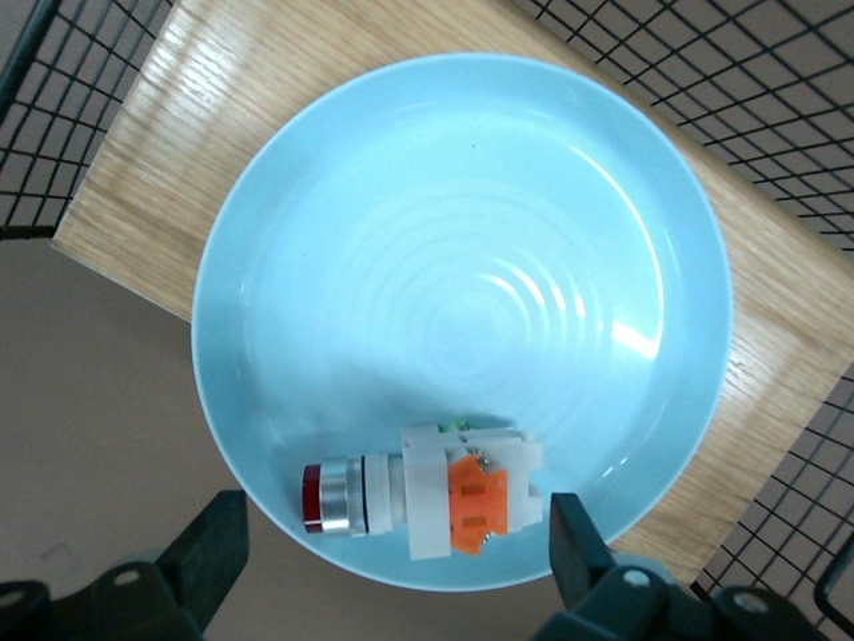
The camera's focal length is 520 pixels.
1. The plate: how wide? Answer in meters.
0.184 m
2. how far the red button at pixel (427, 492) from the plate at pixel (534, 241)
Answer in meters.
0.095 m
